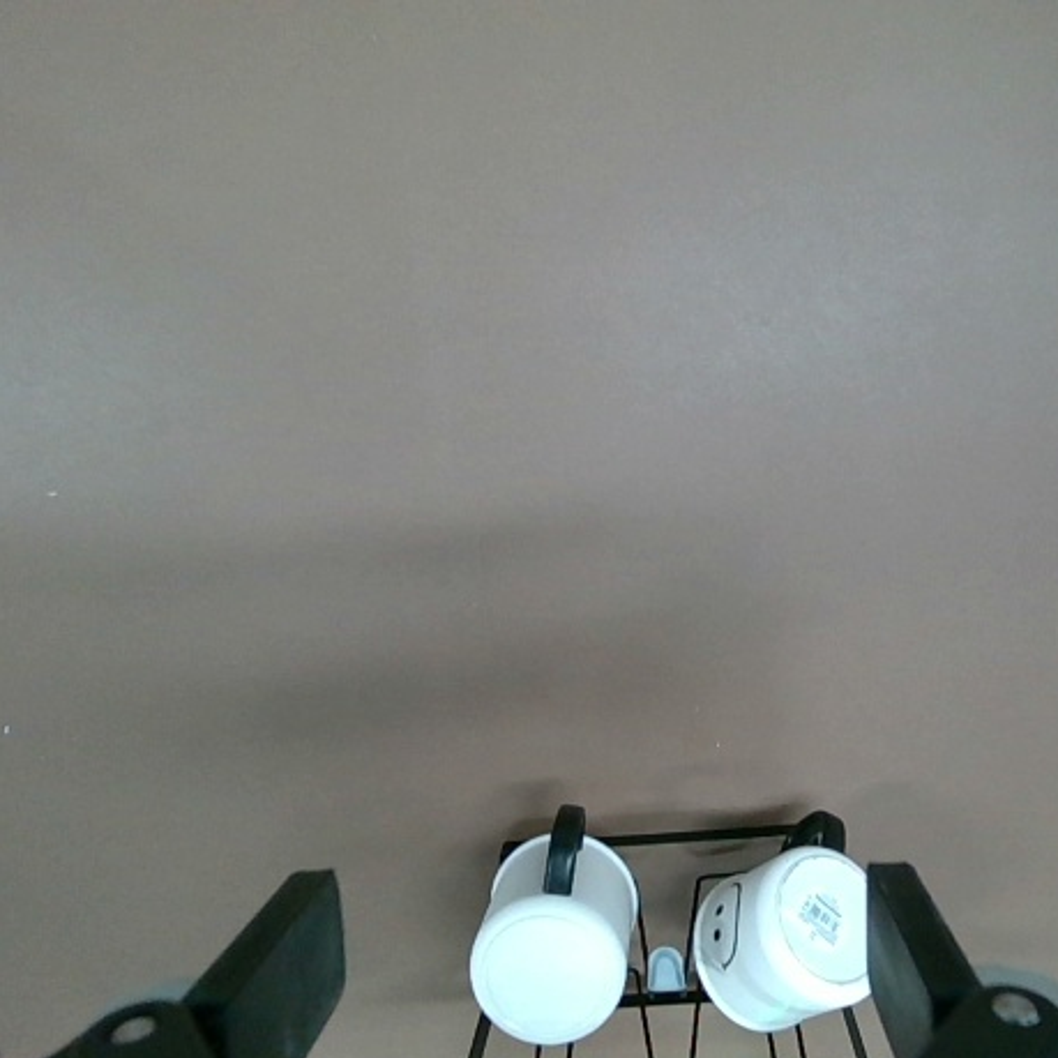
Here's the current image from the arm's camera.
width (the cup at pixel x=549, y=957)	3.3 inches.
